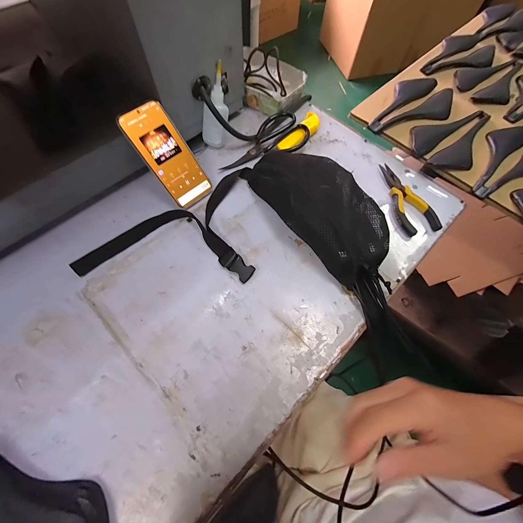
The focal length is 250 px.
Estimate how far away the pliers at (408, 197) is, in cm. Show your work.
Opposite edges: (380, 165), (433, 231)
True size parallel to the image plane ~ 15.5 cm
Apparent size = sqrt((433 - 380)**2 + (231 - 165)**2) = 85 px
Distance = focal length * true size / apparent size = 250 * 15.5 / 85 = 45.6 cm
